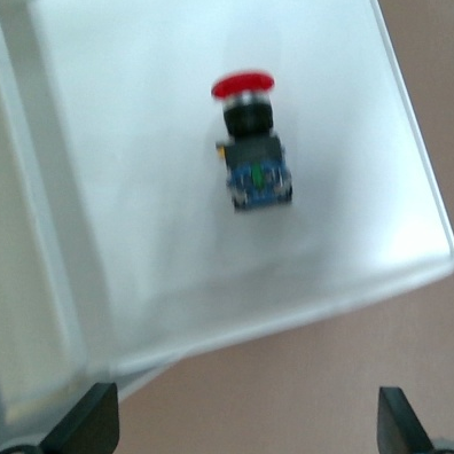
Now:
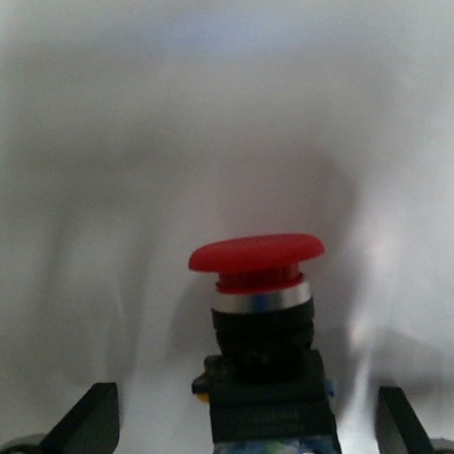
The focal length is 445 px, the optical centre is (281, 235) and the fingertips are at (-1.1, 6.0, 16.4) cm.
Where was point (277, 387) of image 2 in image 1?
[255, 138]
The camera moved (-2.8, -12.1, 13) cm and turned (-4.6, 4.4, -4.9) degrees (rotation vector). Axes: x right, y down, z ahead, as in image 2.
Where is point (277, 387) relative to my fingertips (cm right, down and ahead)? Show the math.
In image 1: (255, 138)
Lens distortion: small
With the camera's turn undone = (255, 138) rotated by (4.6, -4.4, 4.9) degrees = (230, 96)
Disparity in y = 96 − 387 = -291 px
Pixels from centre = 96 − 235 = -139 px
Depth = (focal length × move down − pixels from centre × move ahead) / disparity = (445 × (-12.1) − (-139) × 13) / (-291) = (-5384.5 − (-1807)) / (-291) = -3577.5 / (-291) = 12.3 cm
Right of the camera = (x − centre x) × depth / focal length = (277 − 281) × 12.3 / 445 = -0.1 cm
Down from the camera = (y − centre y) × depth / focal length = (387 − 235) × 12.3 / 445 = 4.2 cm
From the fingertips = (right, down, depth) − fingertips = (-0.1, 4.2, 12.3) − (-1.1, 6.0, 16.4) = (1.0, -1.8, -4.1) cm
Would the fingertips close on that exact spot? no
